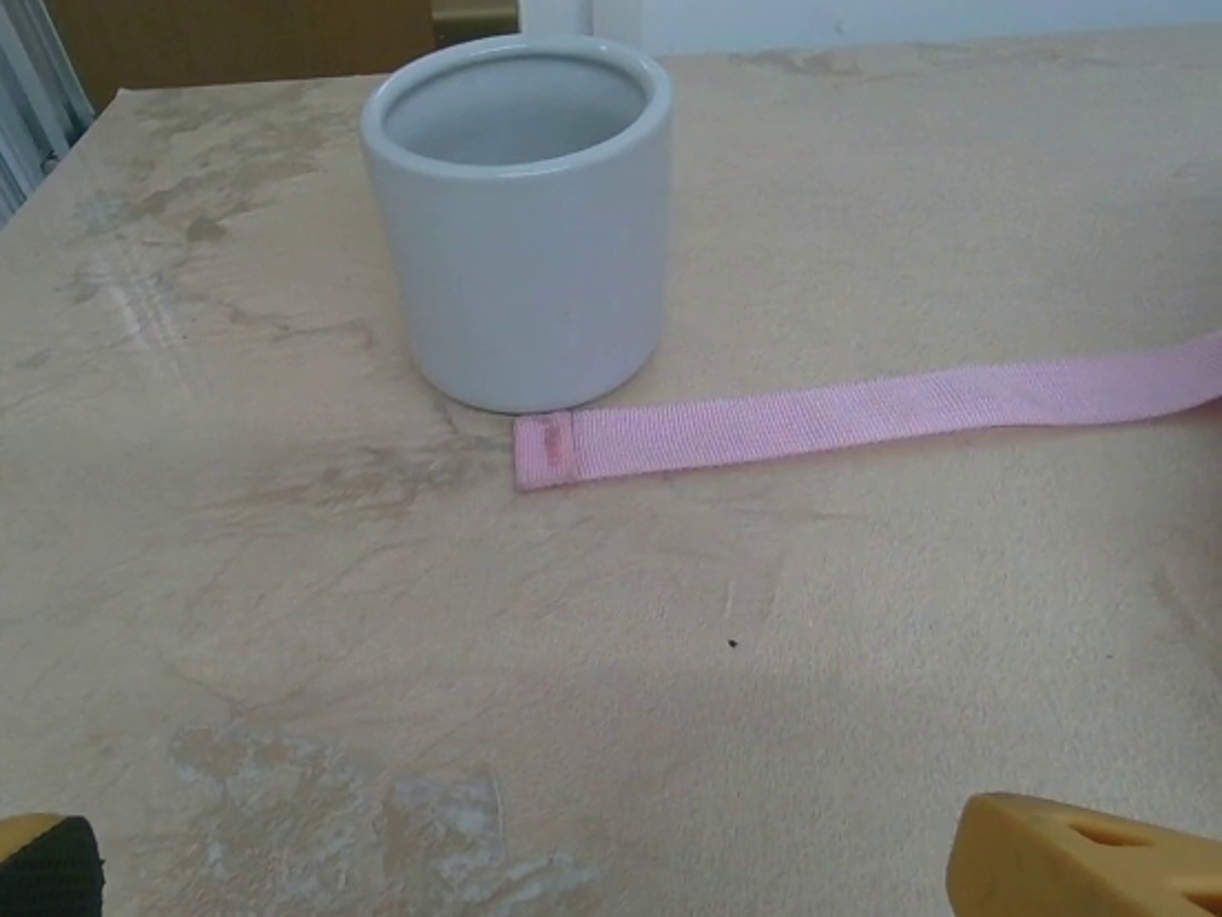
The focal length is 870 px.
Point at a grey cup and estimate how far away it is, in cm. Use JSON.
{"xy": [521, 222], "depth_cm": 18.9}
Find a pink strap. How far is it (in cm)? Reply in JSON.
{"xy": [871, 413], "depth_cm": 22.5}
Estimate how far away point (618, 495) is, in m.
0.217
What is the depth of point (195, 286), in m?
0.286
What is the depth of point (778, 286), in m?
0.263
